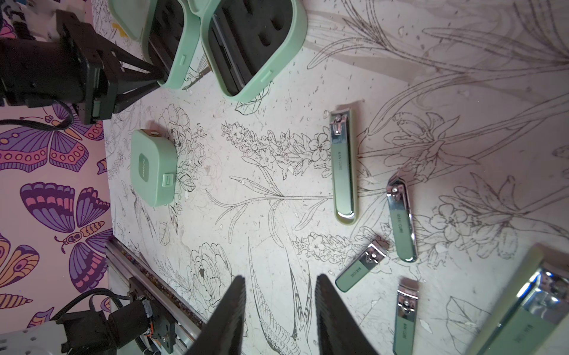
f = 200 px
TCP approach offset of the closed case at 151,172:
22.0cm
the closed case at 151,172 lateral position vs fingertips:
Left 20.6cm
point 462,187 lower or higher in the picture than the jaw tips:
Higher
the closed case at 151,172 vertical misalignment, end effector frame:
Down 5.2cm
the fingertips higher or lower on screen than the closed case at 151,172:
Lower
